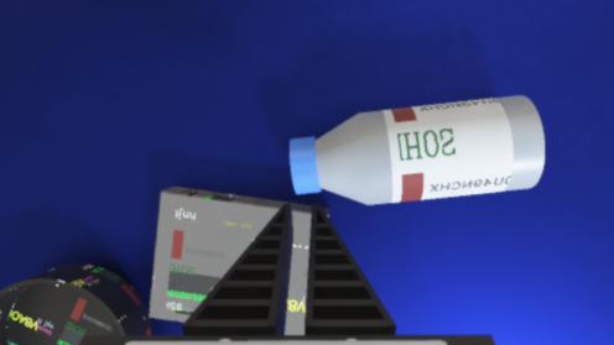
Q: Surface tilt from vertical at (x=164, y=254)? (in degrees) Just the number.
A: 90
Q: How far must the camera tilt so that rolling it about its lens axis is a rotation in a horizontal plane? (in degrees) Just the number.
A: 7
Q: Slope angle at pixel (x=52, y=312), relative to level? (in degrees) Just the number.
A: 0
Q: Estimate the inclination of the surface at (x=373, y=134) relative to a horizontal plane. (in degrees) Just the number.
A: 33
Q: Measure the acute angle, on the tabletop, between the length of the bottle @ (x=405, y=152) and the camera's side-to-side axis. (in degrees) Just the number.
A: 7
